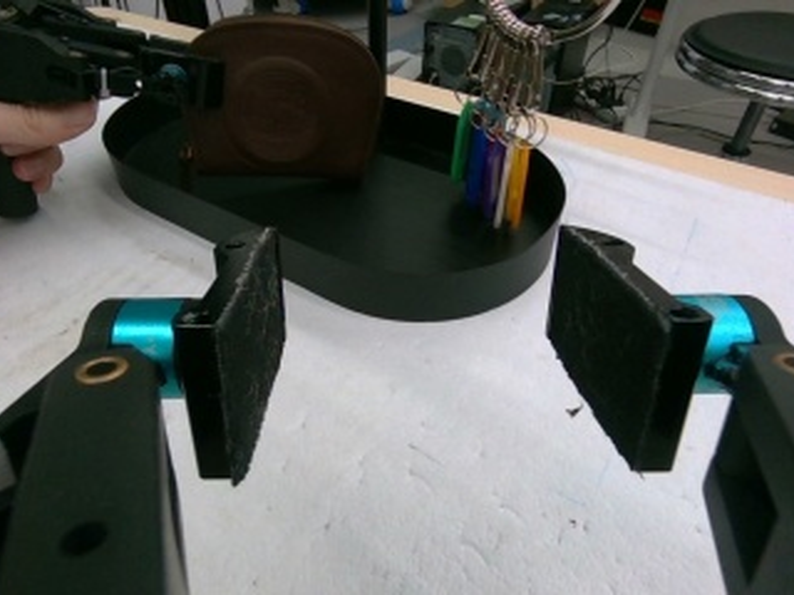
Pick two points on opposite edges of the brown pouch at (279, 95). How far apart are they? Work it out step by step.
True span ≈ 8.6 cm
Endpoints: (225, 93), (381, 99)
Span in the image = √((381 − 225)² + (99 − 93)²) = 156 px
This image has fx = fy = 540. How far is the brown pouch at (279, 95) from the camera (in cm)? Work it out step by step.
Distance from the camera = focal length × true span / span in the image = 540 × 8.6 / 156 = 29.8 cm
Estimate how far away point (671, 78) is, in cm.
197.3
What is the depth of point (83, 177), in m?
0.350
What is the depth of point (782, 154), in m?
1.630
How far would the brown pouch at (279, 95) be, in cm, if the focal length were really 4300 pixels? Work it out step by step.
Distance from the camera = focal length × true span / span in the image = 4300 × 8.6 / 156 = 237.1 cm
